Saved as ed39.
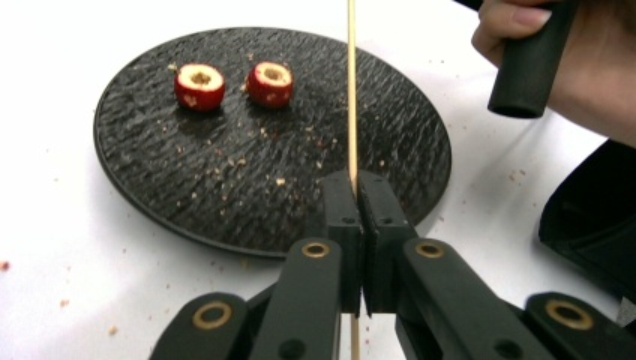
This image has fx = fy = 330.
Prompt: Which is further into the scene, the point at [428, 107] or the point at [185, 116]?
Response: the point at [428, 107]

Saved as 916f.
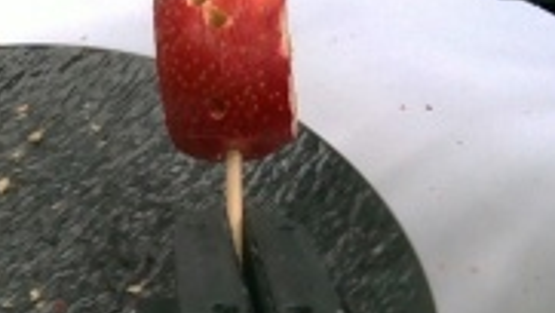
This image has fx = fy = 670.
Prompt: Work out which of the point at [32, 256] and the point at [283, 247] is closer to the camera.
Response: the point at [283, 247]

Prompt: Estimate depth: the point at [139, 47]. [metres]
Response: 0.316 meters

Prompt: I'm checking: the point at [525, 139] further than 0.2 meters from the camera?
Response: yes

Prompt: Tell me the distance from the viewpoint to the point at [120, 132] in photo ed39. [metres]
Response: 0.168 meters

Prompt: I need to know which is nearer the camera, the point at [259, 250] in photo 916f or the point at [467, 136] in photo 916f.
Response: the point at [259, 250] in photo 916f

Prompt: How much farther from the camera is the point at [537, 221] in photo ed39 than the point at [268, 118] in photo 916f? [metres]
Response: 0.109 meters

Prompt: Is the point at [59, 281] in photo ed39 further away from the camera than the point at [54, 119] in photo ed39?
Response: no

